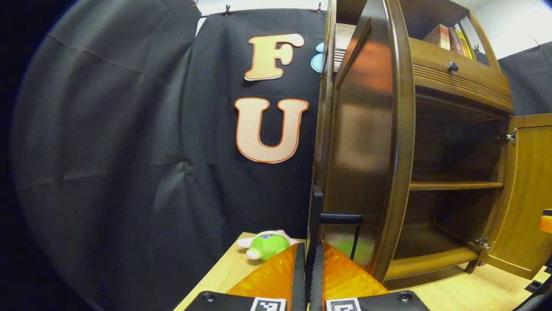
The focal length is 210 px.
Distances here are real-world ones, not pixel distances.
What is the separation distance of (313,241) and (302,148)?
2.431ft

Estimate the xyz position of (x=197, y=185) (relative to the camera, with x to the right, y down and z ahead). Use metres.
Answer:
(-0.378, 0.159, 0.896)

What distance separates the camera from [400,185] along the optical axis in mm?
116

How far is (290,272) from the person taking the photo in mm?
97

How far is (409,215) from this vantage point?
665 mm

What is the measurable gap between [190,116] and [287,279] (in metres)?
0.929

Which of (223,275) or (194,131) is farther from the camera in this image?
(194,131)

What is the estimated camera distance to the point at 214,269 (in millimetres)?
523

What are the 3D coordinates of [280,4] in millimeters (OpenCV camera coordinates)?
(-26, -1065, 925)

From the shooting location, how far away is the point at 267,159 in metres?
0.867

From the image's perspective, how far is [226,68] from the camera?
3.023 ft

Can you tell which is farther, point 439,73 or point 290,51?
point 290,51

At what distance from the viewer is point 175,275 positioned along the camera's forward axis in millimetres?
689

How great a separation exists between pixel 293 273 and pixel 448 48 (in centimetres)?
85.2

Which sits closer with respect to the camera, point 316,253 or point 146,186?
point 316,253

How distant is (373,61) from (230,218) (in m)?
0.961

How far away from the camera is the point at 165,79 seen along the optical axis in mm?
741
